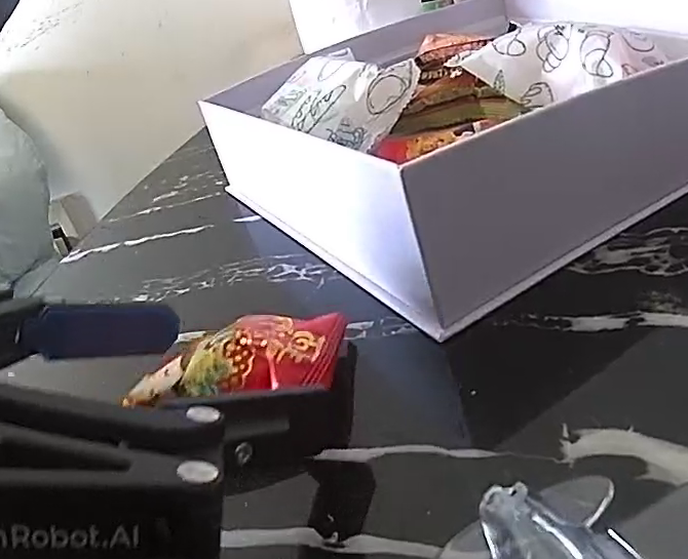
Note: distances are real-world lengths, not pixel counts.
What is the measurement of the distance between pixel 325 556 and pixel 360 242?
0.356 feet

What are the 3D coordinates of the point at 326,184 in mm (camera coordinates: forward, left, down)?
(218, 7, -33)

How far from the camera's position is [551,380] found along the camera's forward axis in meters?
0.167

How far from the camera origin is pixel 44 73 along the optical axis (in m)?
0.826

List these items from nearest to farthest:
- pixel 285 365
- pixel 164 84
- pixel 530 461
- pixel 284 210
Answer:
1. pixel 530 461
2. pixel 285 365
3. pixel 284 210
4. pixel 164 84

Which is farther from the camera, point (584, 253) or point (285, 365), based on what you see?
point (584, 253)

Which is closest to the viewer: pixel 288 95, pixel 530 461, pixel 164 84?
pixel 530 461

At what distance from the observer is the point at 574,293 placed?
0.194 m

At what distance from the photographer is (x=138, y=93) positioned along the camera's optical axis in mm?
803

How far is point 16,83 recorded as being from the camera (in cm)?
85.1

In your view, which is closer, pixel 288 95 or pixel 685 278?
pixel 685 278

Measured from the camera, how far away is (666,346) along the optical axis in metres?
0.162

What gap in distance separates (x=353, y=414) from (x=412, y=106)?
0.203m

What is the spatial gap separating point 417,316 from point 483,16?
287mm

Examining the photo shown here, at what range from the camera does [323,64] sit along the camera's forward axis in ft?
1.078

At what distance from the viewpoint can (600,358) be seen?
6.58 inches

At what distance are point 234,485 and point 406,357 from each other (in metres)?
0.065

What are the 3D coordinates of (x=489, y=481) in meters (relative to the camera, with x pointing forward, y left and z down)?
(0.145, -0.035, 0.049)

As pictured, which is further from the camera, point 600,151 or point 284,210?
point 284,210

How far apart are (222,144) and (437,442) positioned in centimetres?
23.4

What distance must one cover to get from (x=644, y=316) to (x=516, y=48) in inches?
6.64

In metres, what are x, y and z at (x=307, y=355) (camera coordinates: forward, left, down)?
(0.180, 0.011, 0.021)

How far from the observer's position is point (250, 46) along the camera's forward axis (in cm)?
71.9
